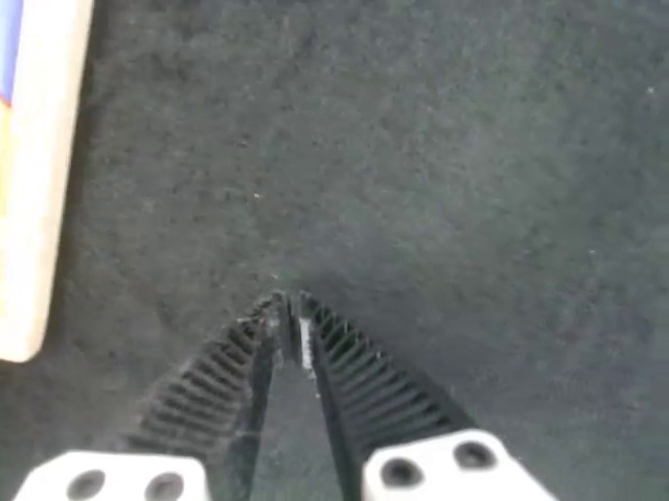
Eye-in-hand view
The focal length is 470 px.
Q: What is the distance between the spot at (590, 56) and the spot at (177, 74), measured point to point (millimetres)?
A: The distance is about 97 millimetres.
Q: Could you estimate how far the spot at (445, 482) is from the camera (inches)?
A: It's about 2.8 inches away.
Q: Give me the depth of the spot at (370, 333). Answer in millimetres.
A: Around 127 millimetres.
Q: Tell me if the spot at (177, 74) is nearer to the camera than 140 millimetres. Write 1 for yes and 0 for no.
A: 1
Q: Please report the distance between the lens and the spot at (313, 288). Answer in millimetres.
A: Somewhere near 123 millimetres.
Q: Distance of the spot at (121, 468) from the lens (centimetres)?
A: The depth is 7.2 centimetres.
